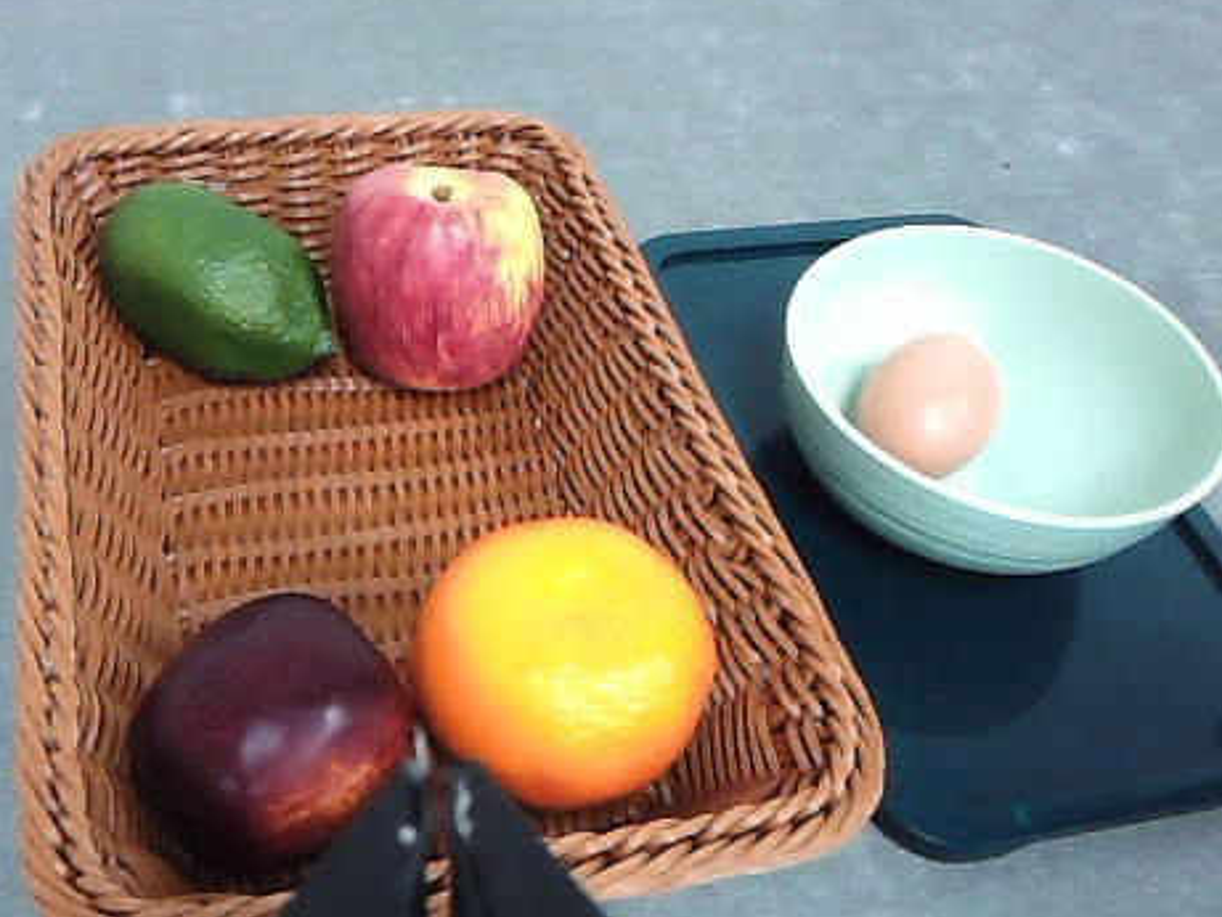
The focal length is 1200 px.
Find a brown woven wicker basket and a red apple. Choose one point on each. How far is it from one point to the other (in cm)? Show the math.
Brown woven wicker basket: pixel (184, 499), depth ≈ 38.4 cm
Red apple: pixel (436, 247), depth ≈ 37.1 cm
Difference across the image ≈ 11.2 cm
Depth difference = 38.4 - 37.1 = 1.3 cm
Distance = sqrt(difference across the image^2 + depth difference^2) = sqrt(11.2^2 + 1.3^2) = 11.3 cm
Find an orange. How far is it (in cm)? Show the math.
Pixel: (565, 645)
Edge pixels: (442, 576), (687, 739)
Apparent size = sqrt((687 - 442)^2 + (739 - 576)^2) = 294 px
Actual size ≈ 7.3 cm
Distance = focal length * actual size / apparent size = 1200 * 7.3 / 294 = 29.8 cm
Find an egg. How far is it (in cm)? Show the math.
Pixel: (931, 396)
Edge pixels: (880, 363), (991, 437)
Apparent size = sqrt((991 - 880)^2 + (437 - 363)^2) = 133 px
Actual size ≈ 4.5 cm
Distance = focal length * actual size / apparent size = 1200 * 4.5 / 133 = 40.6 cm
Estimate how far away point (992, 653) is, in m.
0.38
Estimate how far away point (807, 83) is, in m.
0.60
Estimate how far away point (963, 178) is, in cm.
55.5
